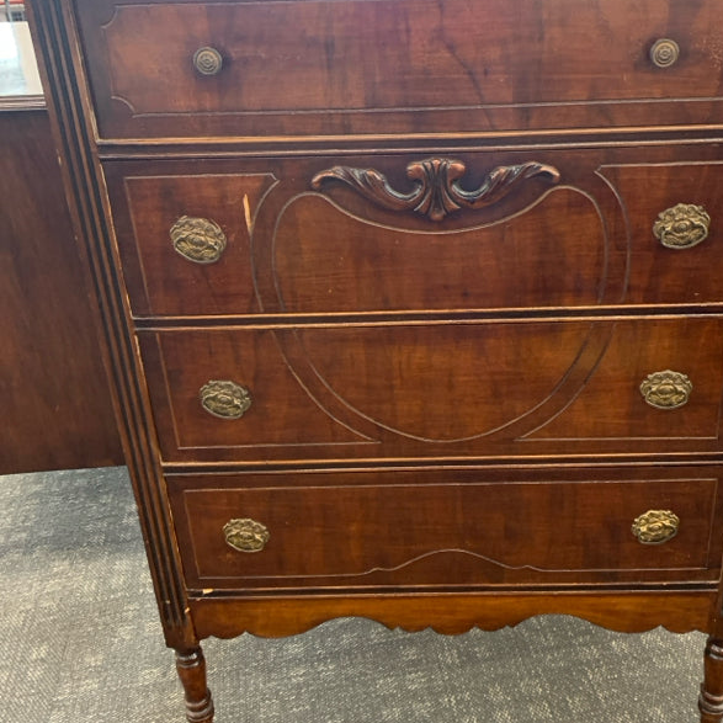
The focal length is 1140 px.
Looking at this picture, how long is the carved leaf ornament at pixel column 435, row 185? 0.28 metres
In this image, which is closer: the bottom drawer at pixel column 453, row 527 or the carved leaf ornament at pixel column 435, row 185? The carved leaf ornament
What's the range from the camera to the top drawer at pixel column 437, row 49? 1.27 metres
